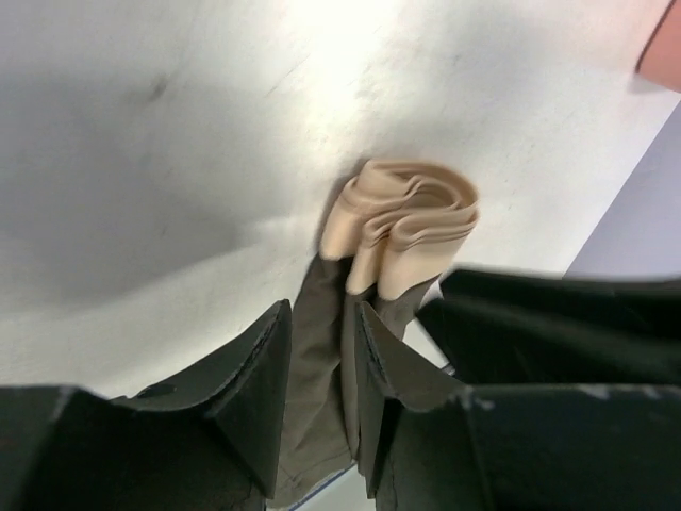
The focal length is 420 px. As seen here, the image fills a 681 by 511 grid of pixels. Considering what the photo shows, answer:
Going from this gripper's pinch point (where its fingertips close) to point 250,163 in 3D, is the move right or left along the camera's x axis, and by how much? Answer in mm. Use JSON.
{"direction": "left", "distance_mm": 26}

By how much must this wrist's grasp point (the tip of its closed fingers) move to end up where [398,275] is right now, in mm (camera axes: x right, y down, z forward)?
(32, -10, 39)

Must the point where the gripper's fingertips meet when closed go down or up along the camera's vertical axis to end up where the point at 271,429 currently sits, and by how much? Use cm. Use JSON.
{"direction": "down", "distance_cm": 2.5}

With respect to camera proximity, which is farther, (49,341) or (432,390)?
(49,341)

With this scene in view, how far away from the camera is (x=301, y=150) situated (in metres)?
0.160

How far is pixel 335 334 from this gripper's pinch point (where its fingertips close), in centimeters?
8.1

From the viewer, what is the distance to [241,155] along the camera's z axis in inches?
5.63

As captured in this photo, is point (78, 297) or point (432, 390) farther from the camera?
point (78, 297)

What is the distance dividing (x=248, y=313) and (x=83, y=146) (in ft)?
0.342

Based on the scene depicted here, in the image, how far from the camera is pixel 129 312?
0.148 metres

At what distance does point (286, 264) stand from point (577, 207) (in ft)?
1.445

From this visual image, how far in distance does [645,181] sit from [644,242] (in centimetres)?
9.7

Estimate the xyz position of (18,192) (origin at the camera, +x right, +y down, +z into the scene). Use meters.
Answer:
(-0.081, -0.017, 0.104)

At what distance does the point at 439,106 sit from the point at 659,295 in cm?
12.3

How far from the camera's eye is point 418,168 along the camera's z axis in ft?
0.665

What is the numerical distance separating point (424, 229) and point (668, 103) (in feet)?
1.776

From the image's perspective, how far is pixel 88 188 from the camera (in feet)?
0.378

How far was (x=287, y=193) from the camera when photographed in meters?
0.168

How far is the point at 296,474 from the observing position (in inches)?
11.03

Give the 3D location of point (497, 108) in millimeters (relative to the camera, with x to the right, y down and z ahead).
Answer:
(93, -89, 242)

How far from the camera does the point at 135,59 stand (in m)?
0.105

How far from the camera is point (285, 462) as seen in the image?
0.267 meters

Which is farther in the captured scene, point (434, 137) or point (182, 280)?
point (434, 137)

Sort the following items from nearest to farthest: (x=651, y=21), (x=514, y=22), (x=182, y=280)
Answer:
1. (x=182, y=280)
2. (x=514, y=22)
3. (x=651, y=21)

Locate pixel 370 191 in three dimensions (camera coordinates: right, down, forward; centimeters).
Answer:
(1.4, -3.0, 18.1)

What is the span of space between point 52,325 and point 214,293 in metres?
0.057

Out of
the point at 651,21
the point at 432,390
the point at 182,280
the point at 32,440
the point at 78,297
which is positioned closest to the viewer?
the point at 32,440
